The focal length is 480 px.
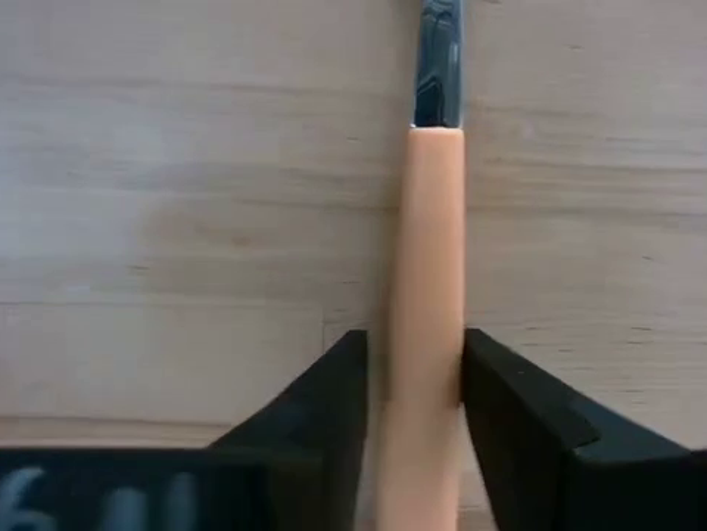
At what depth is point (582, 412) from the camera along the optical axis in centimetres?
6.6

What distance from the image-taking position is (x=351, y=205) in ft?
0.316

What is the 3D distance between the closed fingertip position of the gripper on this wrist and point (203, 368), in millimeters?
49

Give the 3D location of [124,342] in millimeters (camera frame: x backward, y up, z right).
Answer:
(-108, -17, -51)

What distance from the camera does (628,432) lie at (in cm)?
6.1

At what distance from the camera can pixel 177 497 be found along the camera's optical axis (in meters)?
0.037

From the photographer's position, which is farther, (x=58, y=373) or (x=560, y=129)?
(x=58, y=373)

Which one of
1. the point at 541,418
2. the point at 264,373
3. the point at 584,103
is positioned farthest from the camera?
the point at 264,373

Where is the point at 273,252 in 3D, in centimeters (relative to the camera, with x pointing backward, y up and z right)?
(-10.0, 0.3, -1.7)

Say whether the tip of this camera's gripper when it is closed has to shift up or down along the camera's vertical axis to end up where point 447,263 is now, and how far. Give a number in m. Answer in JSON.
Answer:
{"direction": "up", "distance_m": 0.021}

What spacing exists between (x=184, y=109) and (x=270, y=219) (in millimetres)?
26

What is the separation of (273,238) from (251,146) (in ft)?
0.061

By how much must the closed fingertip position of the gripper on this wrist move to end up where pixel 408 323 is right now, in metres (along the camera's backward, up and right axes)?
(0.014, 0.009, -0.004)

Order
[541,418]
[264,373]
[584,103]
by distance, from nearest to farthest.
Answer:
1. [541,418]
2. [584,103]
3. [264,373]

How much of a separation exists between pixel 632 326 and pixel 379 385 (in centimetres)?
5.8

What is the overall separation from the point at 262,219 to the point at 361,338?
3.2 centimetres

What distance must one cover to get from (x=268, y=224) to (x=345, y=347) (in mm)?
29

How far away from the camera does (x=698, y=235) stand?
3.76 inches

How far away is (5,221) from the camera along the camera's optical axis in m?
0.100

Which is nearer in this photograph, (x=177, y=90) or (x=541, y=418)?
(x=541, y=418)

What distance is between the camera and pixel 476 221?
96 millimetres

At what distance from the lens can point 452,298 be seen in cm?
9.2

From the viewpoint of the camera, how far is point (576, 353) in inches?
4.13

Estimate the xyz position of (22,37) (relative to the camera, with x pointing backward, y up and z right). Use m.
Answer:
(-0.089, 0.041, -0.060)

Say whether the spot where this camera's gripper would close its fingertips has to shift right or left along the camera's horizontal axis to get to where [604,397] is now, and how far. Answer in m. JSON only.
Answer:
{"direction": "right", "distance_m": 0.044}

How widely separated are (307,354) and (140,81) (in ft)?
0.210
